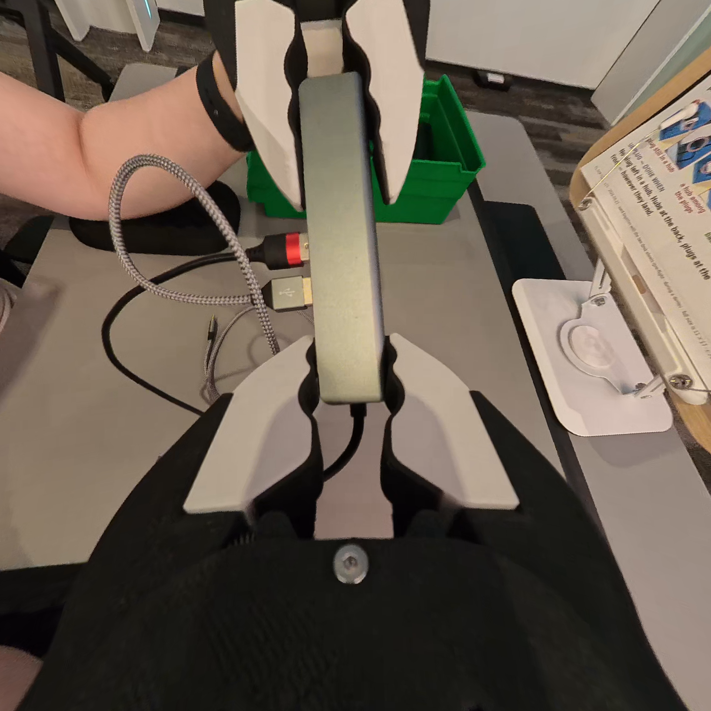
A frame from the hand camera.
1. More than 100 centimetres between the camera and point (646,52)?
yes
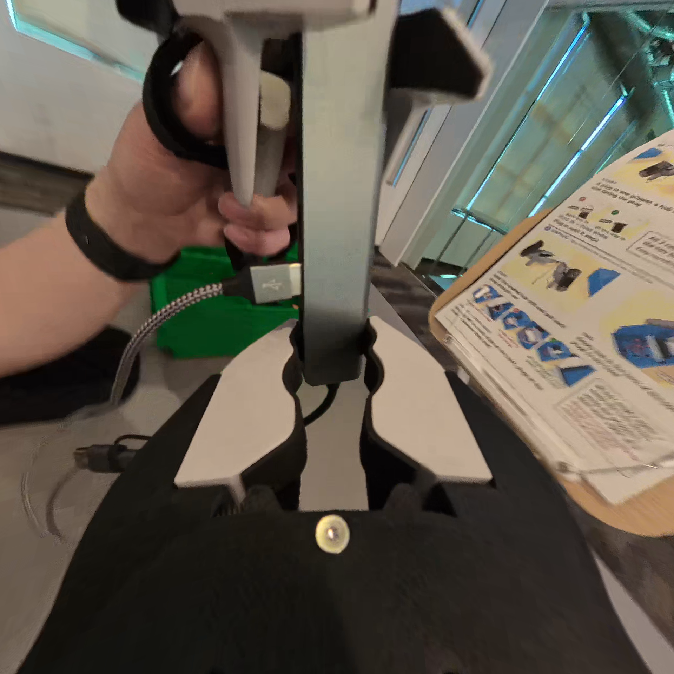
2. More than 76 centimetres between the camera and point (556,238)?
no
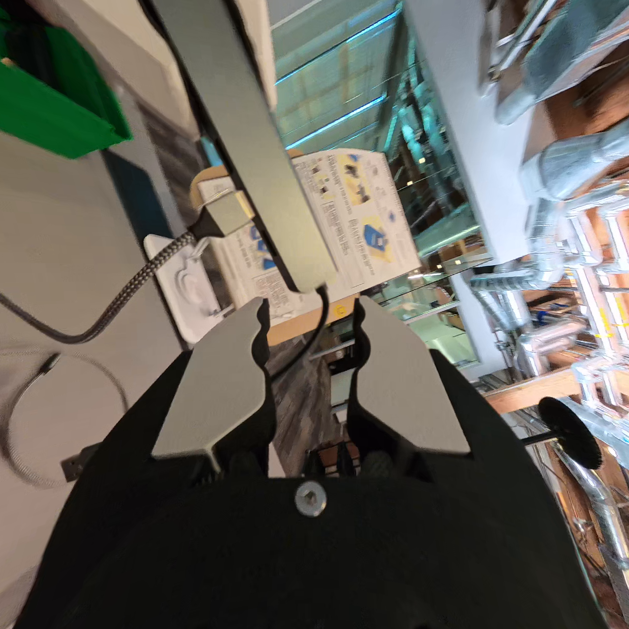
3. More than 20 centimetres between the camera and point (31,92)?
yes
